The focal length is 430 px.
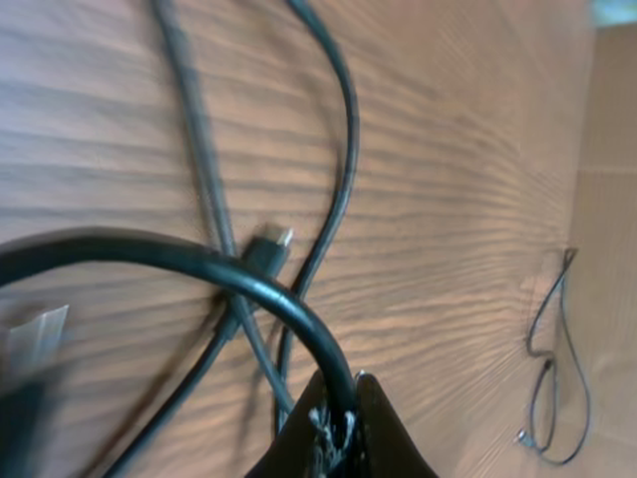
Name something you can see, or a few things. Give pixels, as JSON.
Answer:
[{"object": "cables", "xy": [166, 246]}]

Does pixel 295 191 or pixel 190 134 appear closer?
pixel 190 134

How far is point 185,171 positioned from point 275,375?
75 mm

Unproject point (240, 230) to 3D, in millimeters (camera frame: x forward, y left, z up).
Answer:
(142, 25, 3)

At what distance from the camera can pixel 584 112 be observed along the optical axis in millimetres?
600

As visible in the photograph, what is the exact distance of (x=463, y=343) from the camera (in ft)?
1.032

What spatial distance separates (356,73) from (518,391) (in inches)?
17.16

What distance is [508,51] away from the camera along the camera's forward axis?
0.318m

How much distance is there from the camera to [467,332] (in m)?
0.320

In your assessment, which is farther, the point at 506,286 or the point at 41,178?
the point at 506,286

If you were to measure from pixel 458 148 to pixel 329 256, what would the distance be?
0.137m

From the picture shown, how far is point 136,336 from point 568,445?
0.712 m

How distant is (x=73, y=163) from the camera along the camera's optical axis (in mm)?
103

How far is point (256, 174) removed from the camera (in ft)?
0.475

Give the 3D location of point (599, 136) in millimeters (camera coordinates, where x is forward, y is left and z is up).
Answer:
(595, -409, 150)

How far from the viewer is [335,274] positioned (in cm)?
18.3

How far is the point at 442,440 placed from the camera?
0.306 meters

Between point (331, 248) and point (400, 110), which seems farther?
point (400, 110)
